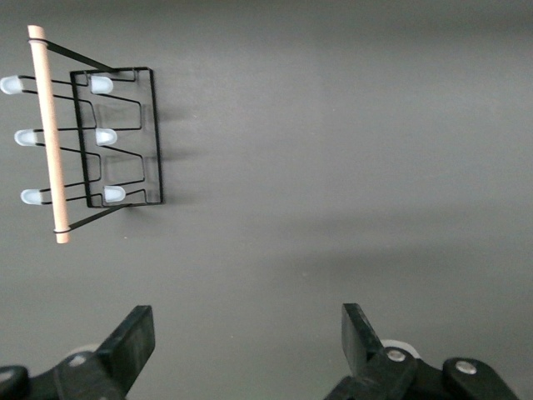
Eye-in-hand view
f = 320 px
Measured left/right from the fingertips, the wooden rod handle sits 245 mm to the left.
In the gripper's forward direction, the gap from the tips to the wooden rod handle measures 210 mm.
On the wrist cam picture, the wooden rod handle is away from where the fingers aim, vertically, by 210 mm up.
